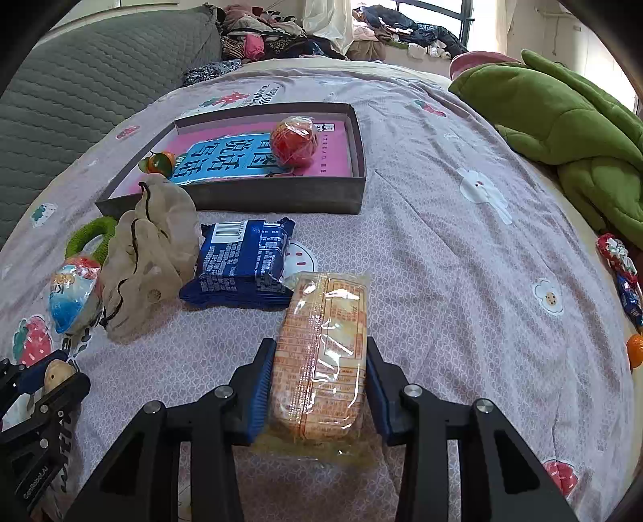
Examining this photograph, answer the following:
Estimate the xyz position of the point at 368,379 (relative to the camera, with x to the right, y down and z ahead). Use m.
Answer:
(0.019, 0.039, 0.091)

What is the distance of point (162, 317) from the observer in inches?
5.21

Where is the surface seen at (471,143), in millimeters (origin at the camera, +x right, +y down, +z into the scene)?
(252, -227, 303)

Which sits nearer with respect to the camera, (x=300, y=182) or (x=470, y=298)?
(x=470, y=298)

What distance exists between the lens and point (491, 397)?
0.332 feet

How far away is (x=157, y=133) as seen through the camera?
1.125ft

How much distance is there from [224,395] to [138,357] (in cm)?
9.0

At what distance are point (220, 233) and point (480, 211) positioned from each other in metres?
0.234

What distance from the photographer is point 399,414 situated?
0.220 ft

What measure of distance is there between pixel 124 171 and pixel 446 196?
1.289 ft

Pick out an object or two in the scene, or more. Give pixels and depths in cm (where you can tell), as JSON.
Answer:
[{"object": "dark shallow box", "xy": [281, 197], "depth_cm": 19.4}, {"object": "blue packet", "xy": [241, 265], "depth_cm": 13.2}, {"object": "green blanket", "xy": [563, 121]}, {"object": "orange-printed clear snack packet", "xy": [322, 345]}, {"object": "red wrapped ball", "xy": [292, 141], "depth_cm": 19.9}, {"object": "walnut", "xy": [55, 372]}]

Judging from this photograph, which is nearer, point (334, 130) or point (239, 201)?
point (239, 201)

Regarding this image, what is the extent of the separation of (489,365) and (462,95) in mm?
723

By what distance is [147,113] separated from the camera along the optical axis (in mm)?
453

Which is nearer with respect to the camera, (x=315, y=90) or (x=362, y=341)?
(x=362, y=341)

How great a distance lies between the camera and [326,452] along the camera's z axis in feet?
0.296

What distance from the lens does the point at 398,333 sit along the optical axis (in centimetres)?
13.4

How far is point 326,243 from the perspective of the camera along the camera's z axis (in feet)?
0.584
